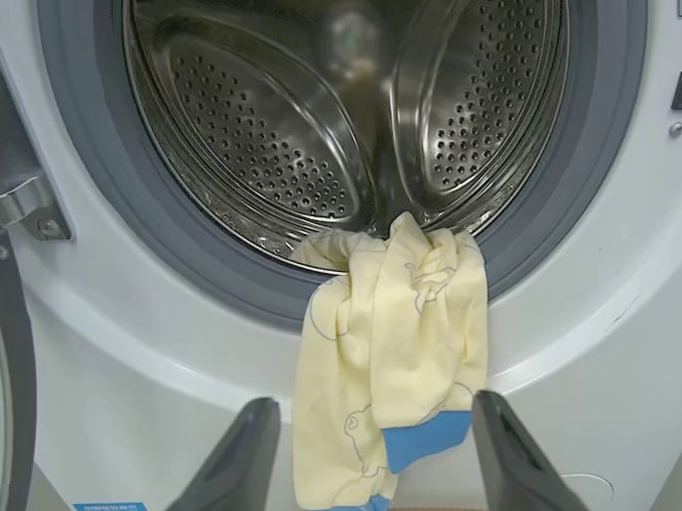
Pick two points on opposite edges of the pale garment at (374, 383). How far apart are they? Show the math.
Actual size ≈ 14.0 cm
Edges: (297, 383), (483, 383)
Apparent size = 483 - 297 = 186 px
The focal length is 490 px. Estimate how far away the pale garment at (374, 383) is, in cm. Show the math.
Depth = focal length · actual size / apparent size = 490 · 14.0 / 186 = 36.9 cm
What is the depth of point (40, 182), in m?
0.272
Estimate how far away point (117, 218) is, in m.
0.295
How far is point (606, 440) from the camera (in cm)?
42.7
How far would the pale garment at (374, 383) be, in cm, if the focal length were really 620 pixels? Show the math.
Depth = focal length · actual size / apparent size = 620 · 14.0 / 186 = 46.7 cm
